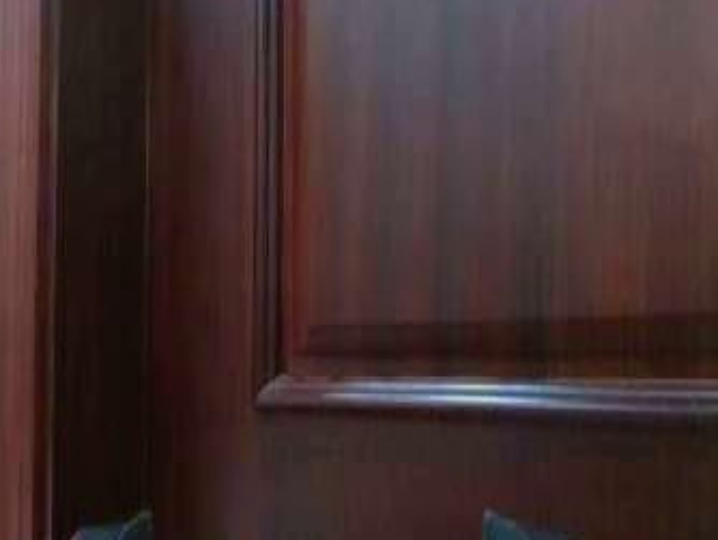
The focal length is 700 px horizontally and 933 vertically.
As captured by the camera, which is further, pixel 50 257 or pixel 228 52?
pixel 228 52

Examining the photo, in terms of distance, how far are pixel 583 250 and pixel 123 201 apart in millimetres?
366

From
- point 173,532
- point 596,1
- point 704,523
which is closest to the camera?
point 704,523

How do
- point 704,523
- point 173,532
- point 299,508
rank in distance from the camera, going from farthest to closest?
point 173,532
point 299,508
point 704,523

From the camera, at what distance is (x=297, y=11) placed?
55.5 centimetres

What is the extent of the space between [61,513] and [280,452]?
173 millimetres

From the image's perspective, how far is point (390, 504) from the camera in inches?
19.36

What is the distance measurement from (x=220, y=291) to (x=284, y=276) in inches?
2.40

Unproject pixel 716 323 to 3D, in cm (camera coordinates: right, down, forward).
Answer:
(19.8, 2.3, 41.3)

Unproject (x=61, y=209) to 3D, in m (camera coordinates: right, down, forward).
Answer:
(-0.233, -0.036, 0.528)

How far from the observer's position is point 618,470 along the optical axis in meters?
0.429

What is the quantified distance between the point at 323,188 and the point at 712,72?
255mm

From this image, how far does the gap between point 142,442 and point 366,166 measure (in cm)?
26.2

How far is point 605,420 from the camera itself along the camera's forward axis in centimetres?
43.3

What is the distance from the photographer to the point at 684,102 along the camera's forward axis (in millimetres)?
428

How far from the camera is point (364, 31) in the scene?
527 millimetres

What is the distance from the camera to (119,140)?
1.911ft

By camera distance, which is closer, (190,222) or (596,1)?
(596,1)

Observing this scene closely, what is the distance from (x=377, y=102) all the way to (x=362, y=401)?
163 millimetres

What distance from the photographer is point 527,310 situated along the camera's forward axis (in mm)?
461

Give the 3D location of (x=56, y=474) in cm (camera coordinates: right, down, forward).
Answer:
(-23.2, 11.8, 51.4)

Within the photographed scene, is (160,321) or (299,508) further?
(160,321)

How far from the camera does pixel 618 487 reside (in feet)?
1.405
